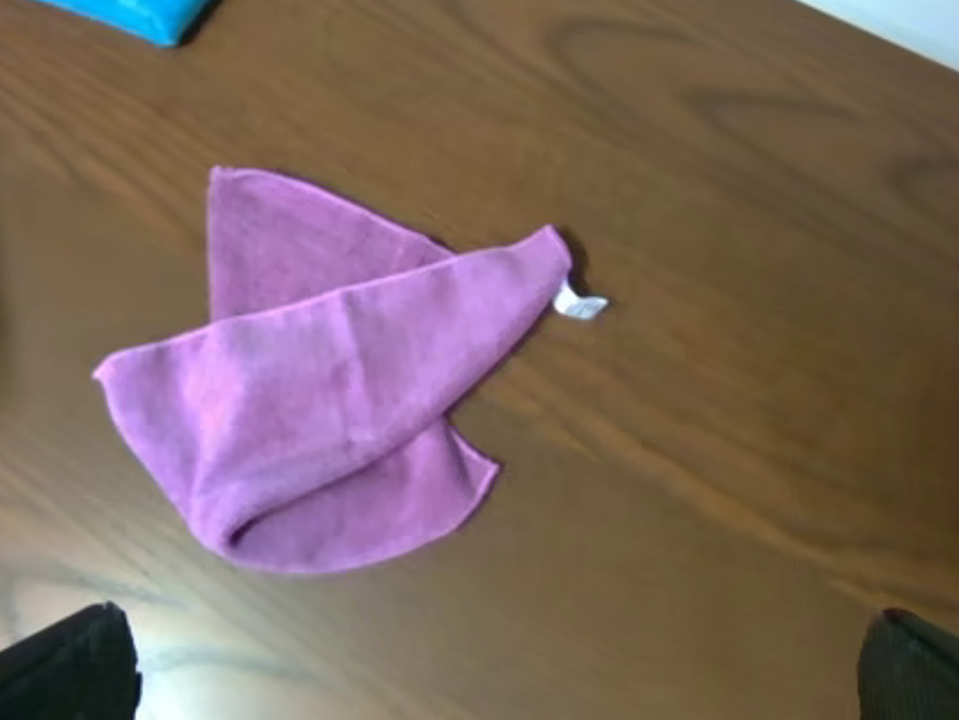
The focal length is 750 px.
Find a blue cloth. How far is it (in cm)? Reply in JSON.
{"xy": [143, 17], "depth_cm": 47.8}
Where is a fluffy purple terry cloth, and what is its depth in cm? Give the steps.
Location: (277, 410)
Edges: (244, 565), (371, 215)
Size in the image = √((371 − 244)² + (565 − 215)²) = 372 px
Physical size ≈ 22.1 cm
Depth = focal length × physical size / size in the image = 750 × 22.1 / 372 = 44.6 cm
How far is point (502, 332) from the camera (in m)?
0.442
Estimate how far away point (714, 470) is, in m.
0.428
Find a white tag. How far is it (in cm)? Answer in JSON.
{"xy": [578, 307], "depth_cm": 44.6}
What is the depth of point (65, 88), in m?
0.490
